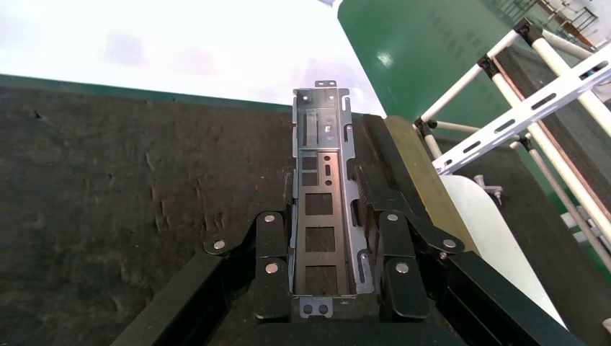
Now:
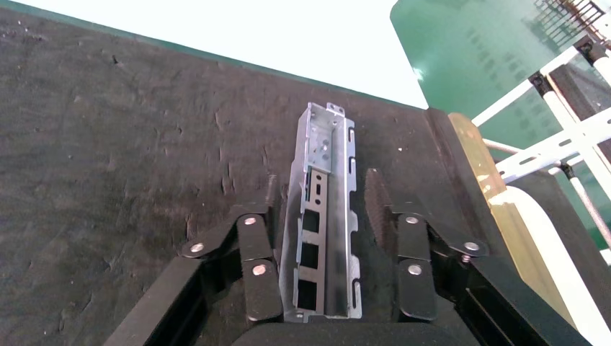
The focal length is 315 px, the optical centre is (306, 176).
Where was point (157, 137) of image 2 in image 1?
[86, 187]
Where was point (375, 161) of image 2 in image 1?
hidden
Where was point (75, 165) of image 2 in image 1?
[0, 229]
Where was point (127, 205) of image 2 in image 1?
[58, 260]
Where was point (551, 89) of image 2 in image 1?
[498, 71]
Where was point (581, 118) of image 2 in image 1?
[525, 96]
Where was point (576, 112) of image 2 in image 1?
[521, 91]
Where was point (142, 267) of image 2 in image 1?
[76, 319]
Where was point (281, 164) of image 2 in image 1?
[215, 194]
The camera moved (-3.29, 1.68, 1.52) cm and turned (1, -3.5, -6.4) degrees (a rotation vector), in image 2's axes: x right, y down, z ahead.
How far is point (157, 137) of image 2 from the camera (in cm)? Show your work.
In image 1: (86, 187)
Lens distortion: small
With the camera's turn undone = (86, 187) rotated by (-1, 3.5, 6.4) degrees = (113, 169)
Parallax in x = 113 - 157 = -44 px
Pixels from centre = 113 - 306 = -193 px
Depth = (focal length * move right - pixels from centre * move ahead) / parallax = (315 * (-3.29) - (-193) * 1.52) / (-44) = (-1036.35 - (-293.36)) / (-44) = -742.99 / (-44) = 16.9 cm
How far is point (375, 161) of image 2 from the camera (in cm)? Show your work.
In image 1: hidden, so can't triangulate
Depth by eye ≈ 23.4 cm
